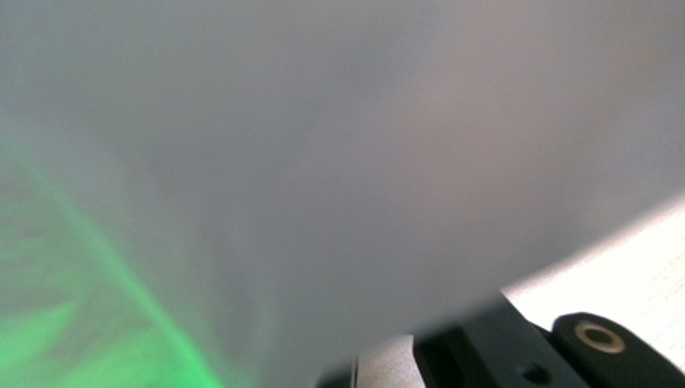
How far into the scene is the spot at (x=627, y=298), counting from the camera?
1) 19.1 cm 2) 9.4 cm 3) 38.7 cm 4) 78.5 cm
2
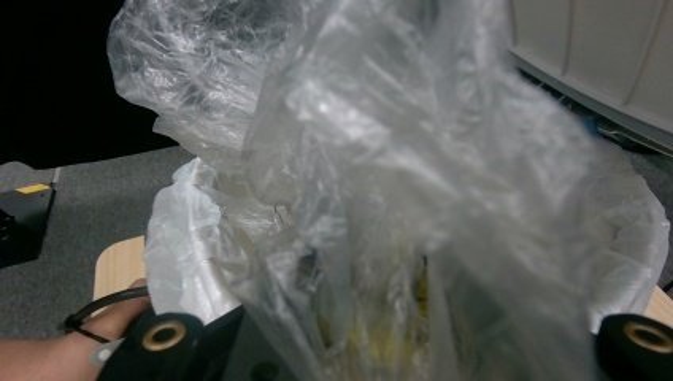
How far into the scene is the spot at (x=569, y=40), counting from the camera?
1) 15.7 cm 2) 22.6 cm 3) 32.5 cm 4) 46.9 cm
1
